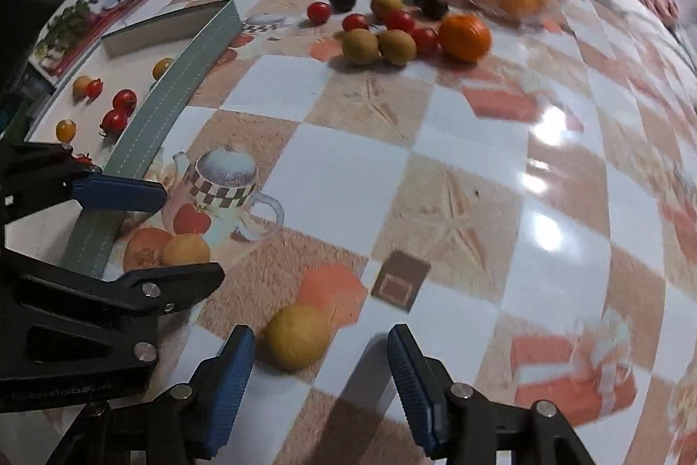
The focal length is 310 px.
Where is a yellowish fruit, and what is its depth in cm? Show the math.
Position in the image: (297, 332)
Edge pixels: (269, 347), (329, 323)
Apparent span = sqrt((329 - 269)^2 + (347 - 323)^2) = 65 px
Physical span: about 2.5 cm
Depth = focal length * physical span / apparent span = 310 * 2.5 / 65 = 11.9 cm
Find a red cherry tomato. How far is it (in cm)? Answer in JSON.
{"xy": [397, 18], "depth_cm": 17.0}
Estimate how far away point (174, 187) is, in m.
0.170
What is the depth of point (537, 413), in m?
0.061
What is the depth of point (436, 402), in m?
0.072
